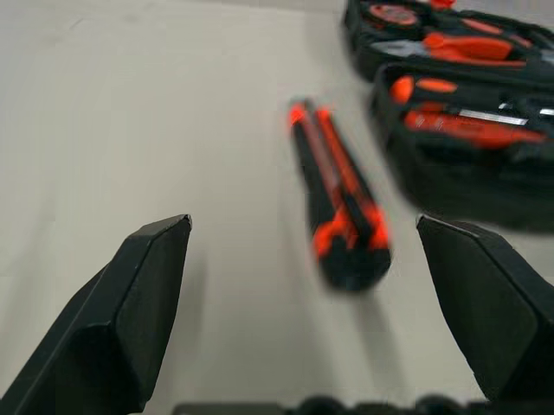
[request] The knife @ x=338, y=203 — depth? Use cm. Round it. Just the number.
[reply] 17
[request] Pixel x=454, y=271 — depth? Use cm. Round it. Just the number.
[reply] 8
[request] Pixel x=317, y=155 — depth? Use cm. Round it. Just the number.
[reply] 20
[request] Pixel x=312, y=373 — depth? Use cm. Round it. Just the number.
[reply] 13
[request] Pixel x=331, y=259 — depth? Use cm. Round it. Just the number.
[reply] 16
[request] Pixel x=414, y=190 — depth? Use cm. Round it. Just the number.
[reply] 20
